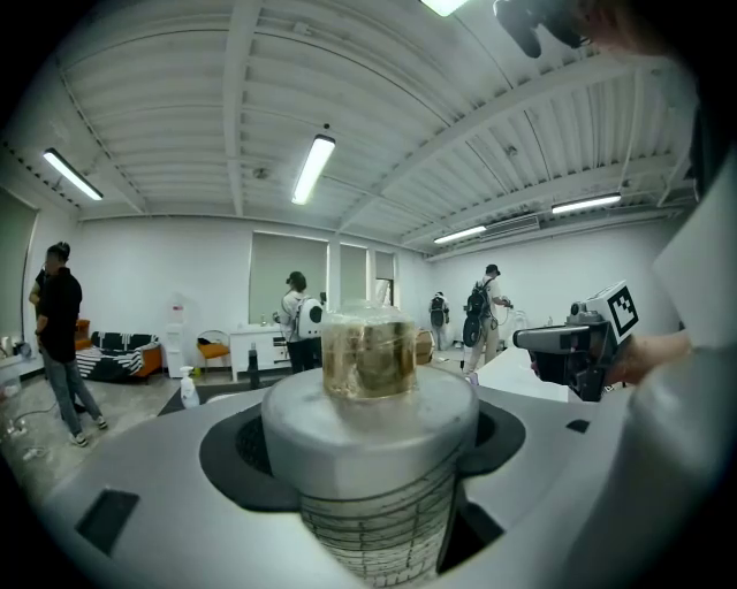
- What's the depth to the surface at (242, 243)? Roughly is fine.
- It's roughly 108 in from the lens.
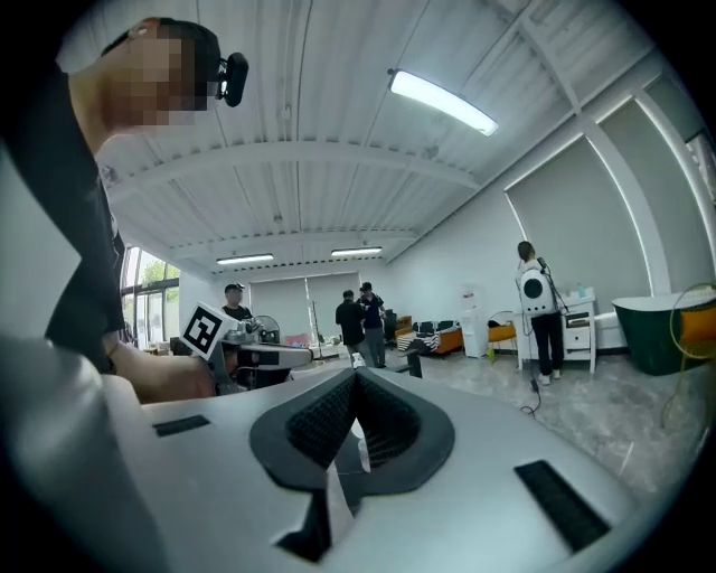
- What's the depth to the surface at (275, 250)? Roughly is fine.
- It's roughly 144 in from the lens.
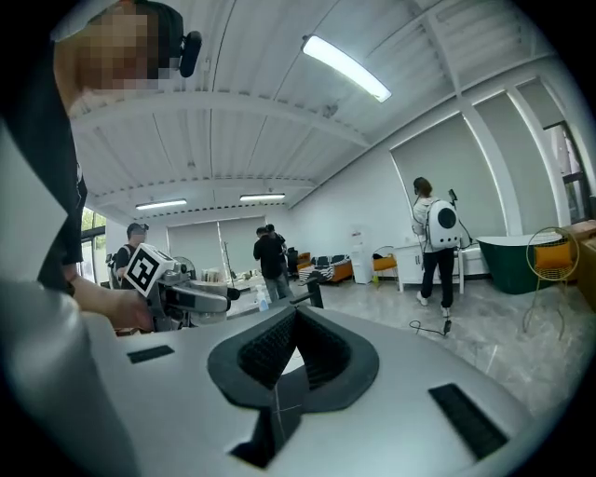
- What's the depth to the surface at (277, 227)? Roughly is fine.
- It's roughly 200 in from the lens.
